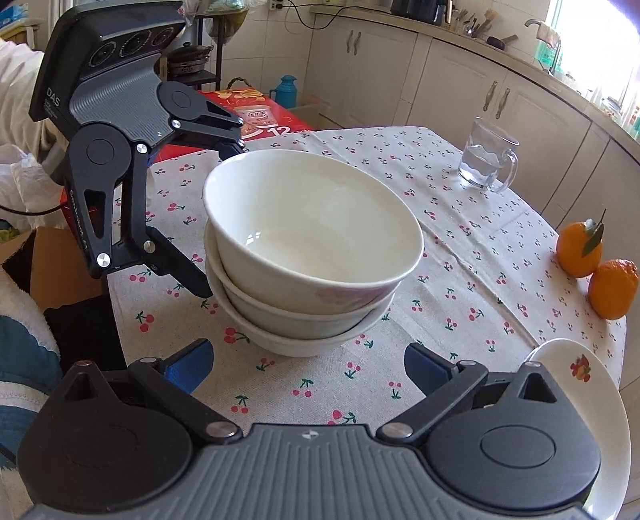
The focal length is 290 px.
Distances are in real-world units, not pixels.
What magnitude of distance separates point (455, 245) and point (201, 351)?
276 millimetres

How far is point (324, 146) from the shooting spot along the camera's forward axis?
15.49 inches

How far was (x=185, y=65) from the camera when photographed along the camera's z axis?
106.7 centimetres

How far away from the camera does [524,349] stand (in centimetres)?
22.0

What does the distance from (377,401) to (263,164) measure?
0.165 meters

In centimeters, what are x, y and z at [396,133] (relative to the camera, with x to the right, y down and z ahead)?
(15.6, -25.6, 48.2)

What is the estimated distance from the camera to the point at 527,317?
24.8 cm

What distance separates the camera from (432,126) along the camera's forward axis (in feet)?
3.777

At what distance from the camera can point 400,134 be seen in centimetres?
48.5

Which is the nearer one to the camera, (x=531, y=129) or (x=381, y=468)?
(x=381, y=468)

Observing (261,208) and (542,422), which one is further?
(261,208)

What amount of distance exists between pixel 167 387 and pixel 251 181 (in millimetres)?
126

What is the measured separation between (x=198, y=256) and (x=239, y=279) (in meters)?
0.124

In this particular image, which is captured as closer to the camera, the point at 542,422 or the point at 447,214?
the point at 542,422

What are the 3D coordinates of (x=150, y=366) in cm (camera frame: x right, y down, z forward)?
(-5.4, 3.1, 8.8)

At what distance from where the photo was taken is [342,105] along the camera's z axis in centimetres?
154.4

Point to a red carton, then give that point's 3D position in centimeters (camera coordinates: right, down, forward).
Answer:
[256, 112], at (-10.4, -31.9, 51.9)

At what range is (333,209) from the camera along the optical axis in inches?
7.50
